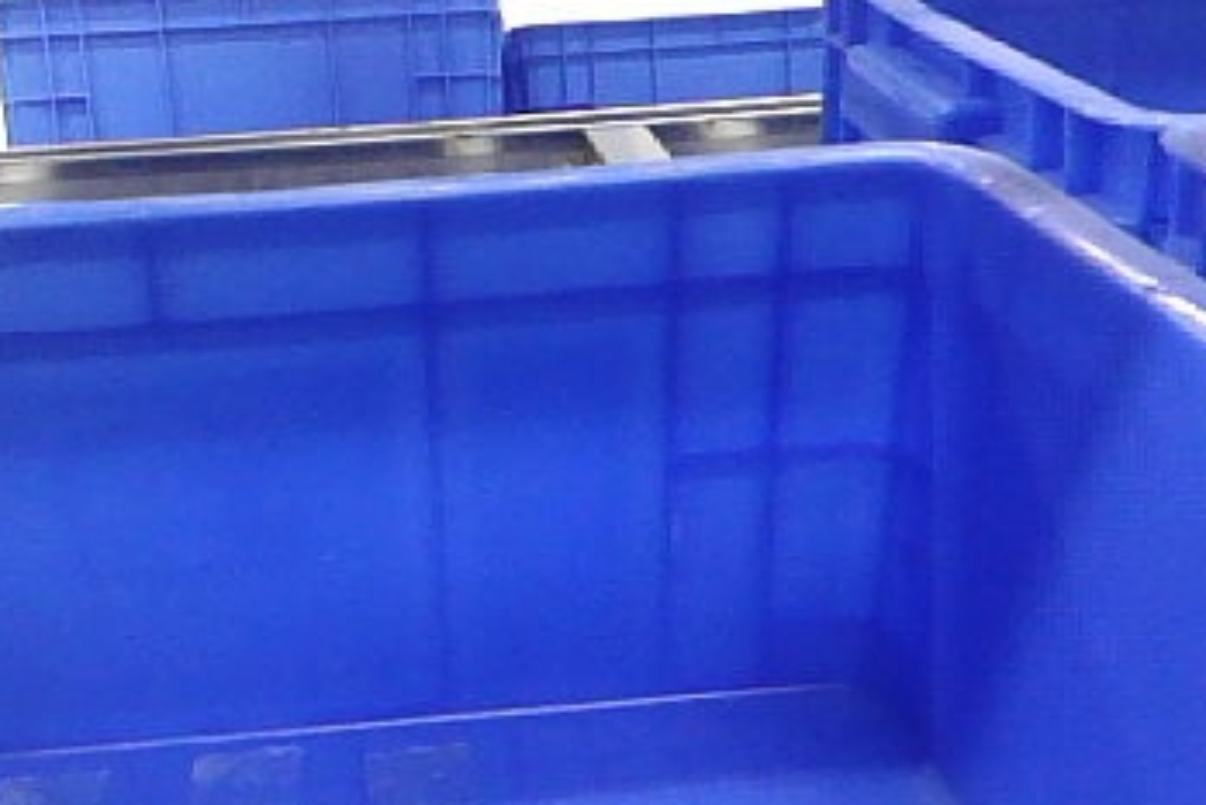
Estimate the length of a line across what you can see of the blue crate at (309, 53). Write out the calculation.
Real size ≈ 36.7 cm
Edges: (1, 73), (498, 43)
Size in the image = √((498 − 1)² + (73 − 43)²) = 498 px
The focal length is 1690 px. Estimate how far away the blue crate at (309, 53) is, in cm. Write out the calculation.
Depth = focal length × real size / size in the image = 1690 × 36.7 / 498 = 124.5 cm
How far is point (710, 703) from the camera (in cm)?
47.4
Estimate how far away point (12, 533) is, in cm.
44.1
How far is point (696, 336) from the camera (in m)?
0.432
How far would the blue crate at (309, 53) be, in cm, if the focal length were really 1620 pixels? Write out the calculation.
Depth = focal length × real size / size in the image = 1620 × 36.7 / 498 = 119.4 cm
